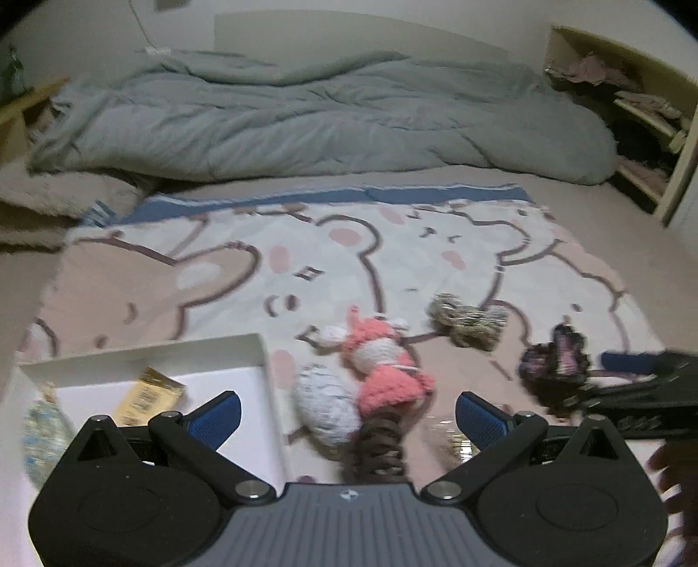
Approaching the yellow pack to sweep it over to the grey knitted ball: come at it from the left or right, in camera terms?
[A] right
[B] left
B

From the camera's view, the grey knitted ball is on which side of the yellow pack: left or right?
[A] left
[B] right
B

